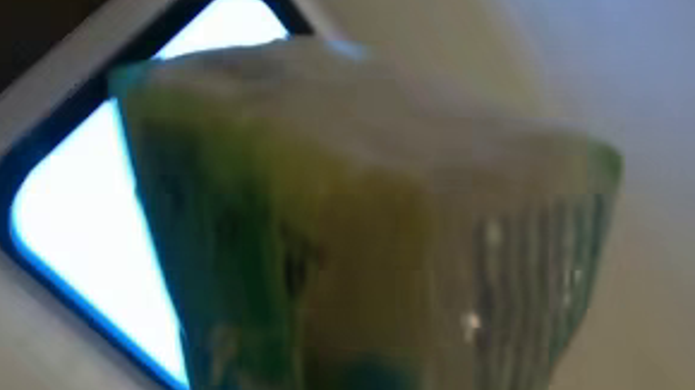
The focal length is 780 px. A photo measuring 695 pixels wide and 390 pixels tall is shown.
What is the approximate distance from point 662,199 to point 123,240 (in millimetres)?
158

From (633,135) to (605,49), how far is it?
29 mm

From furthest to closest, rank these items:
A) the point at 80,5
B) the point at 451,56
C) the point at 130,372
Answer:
the point at 80,5 → the point at 451,56 → the point at 130,372

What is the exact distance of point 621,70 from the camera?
21.4cm

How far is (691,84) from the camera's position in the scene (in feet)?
0.680

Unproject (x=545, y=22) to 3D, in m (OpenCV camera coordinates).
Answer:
(0.055, -0.048, 0.216)

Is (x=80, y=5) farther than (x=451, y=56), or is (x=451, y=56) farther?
(x=80, y=5)

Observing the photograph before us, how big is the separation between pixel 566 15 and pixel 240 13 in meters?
0.088

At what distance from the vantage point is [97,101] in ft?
0.557

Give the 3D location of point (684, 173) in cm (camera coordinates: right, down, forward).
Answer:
(10.0, -0.6, 22.5)

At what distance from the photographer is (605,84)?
0.720 feet

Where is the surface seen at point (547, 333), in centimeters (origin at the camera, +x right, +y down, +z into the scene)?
(2.0, 1.4, 7.6)

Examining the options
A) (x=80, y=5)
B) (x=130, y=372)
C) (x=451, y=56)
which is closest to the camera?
(x=130, y=372)

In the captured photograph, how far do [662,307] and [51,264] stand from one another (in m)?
0.197

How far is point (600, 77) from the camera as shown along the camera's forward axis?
21.8 centimetres

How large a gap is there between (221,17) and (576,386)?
20.9 cm

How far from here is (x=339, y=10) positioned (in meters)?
0.245

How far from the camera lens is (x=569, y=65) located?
22.1 centimetres

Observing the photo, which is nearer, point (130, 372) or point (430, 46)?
point (130, 372)

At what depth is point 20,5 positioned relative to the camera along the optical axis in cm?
24.5

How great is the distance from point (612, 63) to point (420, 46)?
5.8 centimetres

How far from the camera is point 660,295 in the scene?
0.258 meters
